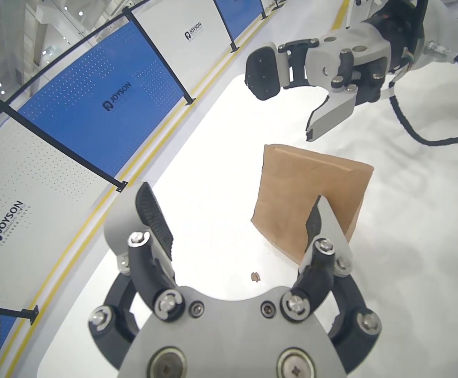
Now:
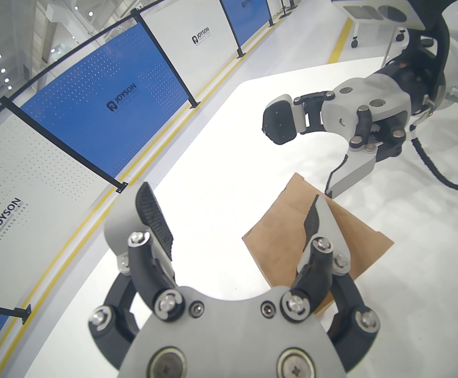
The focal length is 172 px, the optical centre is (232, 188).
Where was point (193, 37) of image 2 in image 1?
[185, 33]
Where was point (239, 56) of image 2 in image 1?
[232, 50]
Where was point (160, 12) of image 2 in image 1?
[151, 9]
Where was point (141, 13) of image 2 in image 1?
[133, 11]
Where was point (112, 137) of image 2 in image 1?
[110, 136]
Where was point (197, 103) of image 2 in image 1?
[193, 99]
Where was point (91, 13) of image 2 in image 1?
[80, 13]
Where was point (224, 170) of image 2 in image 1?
[222, 159]
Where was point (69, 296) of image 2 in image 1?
[76, 294]
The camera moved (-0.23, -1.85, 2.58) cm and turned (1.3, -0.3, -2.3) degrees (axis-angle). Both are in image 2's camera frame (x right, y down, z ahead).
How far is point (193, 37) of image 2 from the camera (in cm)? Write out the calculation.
In image 1: (185, 33)
Lens distortion: too large to triangulate
Depth by eye ≈ 217.0 cm
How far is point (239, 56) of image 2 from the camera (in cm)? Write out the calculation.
In image 1: (232, 50)
Lens distortion: too large to triangulate
Depth by eye ≈ 284.1 cm
